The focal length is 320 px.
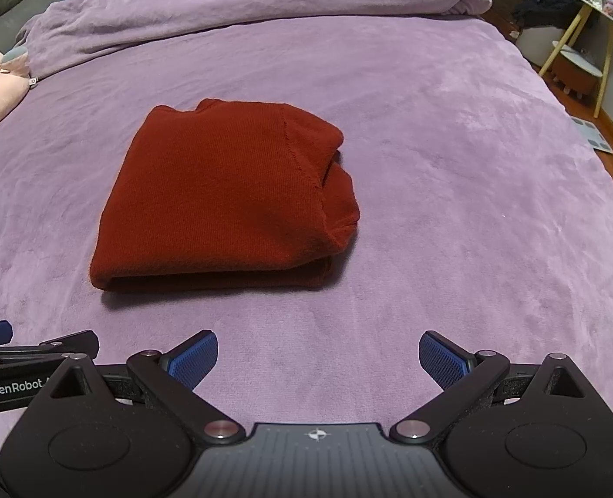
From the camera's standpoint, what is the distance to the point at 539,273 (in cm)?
25.5

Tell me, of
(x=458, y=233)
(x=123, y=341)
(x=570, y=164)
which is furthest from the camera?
(x=570, y=164)

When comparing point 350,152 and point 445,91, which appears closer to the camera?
point 350,152

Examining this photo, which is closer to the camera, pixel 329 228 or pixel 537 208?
pixel 329 228

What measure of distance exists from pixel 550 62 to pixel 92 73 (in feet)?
7.09

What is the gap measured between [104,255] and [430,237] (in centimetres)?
29.8

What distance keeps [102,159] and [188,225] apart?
0.851ft

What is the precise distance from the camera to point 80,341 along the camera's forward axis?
0.464ft

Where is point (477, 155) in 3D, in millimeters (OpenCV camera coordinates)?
(212, -119, 351)

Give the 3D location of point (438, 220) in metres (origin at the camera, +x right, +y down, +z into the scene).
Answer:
(0.129, -0.028, 0.299)

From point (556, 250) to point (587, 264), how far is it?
50 millimetres

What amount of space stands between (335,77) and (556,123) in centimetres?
38.3

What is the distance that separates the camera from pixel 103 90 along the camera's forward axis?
1.677ft

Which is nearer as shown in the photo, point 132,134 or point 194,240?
point 194,240

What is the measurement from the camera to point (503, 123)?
388mm

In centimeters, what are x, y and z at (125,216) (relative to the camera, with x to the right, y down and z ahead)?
(-16.5, -3.0, 26.2)

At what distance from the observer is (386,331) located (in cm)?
24.4

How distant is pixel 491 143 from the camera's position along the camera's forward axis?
1.192 feet

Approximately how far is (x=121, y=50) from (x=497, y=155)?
0.88m

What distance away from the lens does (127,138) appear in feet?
1.33

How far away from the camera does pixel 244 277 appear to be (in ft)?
0.89

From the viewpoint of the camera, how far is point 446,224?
0.30 metres

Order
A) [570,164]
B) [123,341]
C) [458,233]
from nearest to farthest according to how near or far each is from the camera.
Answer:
[123,341] < [458,233] < [570,164]
